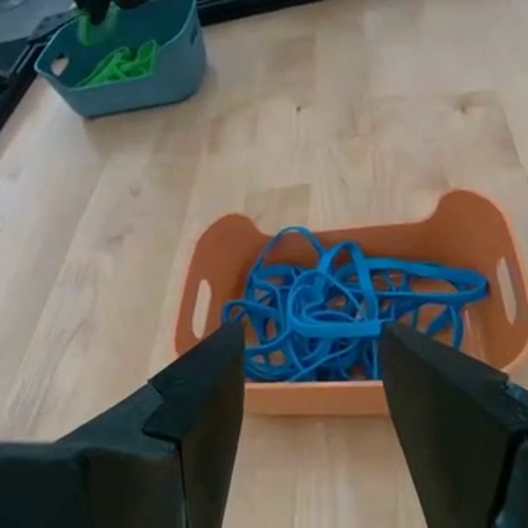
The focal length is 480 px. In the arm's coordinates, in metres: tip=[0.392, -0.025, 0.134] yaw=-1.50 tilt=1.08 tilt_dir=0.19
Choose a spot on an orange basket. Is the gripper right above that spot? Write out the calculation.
Orange basket: pixel (461, 239)
Spot straight below the gripper: (365, 510)
Offset right in the image ≈ 0.067 m
Offset up in the image ≈ 0.113 m
Image right, in the arm's axes = (cos(yaw), sin(yaw)) = (cos(-1.50), sin(-1.50)) = (0.071, -0.997)
Image up, in the arm's axes = (-sin(yaw), cos(yaw)) = (0.997, 0.071)
Move = offset right · image right + offset up · image up = 0.067 · (0.071, -0.997) + 0.113 · (0.997, 0.071) = (0.117, -0.059) m
Target = tip + move = (0.392, -0.025) + (0.117, -0.059) = (0.509, -0.084) m
Length of the move = √(0.117² + (-0.059)²) = 0.131 m
Lined up (within 0.02 m)? 0.131 ≥ 0.02, so no
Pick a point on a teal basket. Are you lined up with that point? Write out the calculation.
Teal basket: pixel (131, 97)
Spot straight below the gripper: (365, 510)
Offset right in the image ≈ -0.169 m
Offset up in the image ≈ 0.360 m
Image right, in the arm's axes = (cos(yaw), sin(yaw)) = (cos(-1.50), sin(-1.50)) = (0.071, -0.997)
Image up, in the arm's axes = (-sin(yaw), cos(yaw)) = (0.997, 0.071)
Move = offset right · image right + offset up · image up = -0.169 · (0.071, -0.997) + 0.360 · (0.997, 0.071) = (0.347, 0.194) m
Target = tip + move = (0.392, -0.025) + (0.347, 0.194) = (0.739, 0.169) m
Length of the move = √(0.347² + 0.194²) = 0.398 m
Lined up (within 0.02 m)? 0.398 ≥ 0.02, so no
